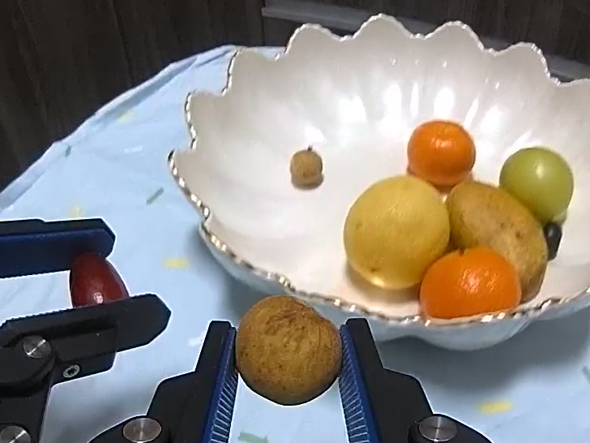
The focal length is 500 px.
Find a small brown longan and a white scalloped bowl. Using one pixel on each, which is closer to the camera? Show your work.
Small brown longan: at (285, 349), depth ≈ 10.6 cm
White scalloped bowl: at (344, 96), depth ≈ 37.7 cm
Compare the depths: 10.6 < 37.7
Closer: small brown longan
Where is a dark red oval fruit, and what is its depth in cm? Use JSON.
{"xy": [96, 283], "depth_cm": 14.9}
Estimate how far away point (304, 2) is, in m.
0.743
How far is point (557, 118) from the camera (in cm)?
31.4
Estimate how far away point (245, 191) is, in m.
0.308
